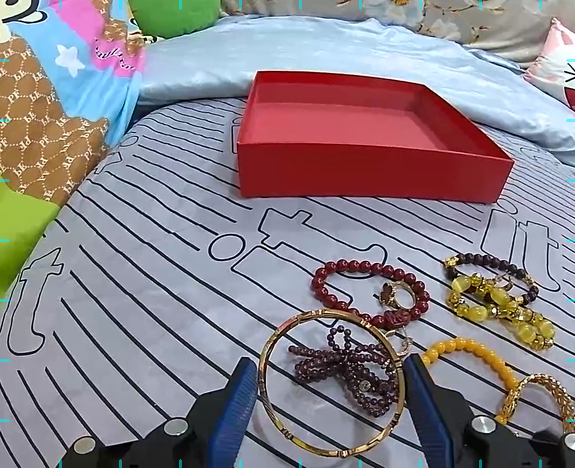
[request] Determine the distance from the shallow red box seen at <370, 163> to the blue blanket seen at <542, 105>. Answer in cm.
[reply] 72.0
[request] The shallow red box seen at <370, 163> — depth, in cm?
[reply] 24.5
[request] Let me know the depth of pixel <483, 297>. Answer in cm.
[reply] 18.9
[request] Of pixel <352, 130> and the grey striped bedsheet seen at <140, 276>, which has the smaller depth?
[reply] grey striped bedsheet seen at <140, 276>
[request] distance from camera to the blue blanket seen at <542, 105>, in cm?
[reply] 59.8
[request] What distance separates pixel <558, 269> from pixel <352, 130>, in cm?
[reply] 26.9
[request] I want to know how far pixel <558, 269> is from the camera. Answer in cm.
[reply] 21.0
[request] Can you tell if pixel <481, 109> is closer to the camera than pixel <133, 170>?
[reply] nope
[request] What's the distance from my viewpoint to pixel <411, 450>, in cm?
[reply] 12.1
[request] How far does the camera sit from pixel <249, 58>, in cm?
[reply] 52.3
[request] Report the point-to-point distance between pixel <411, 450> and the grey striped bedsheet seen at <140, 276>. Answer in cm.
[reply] 18.9
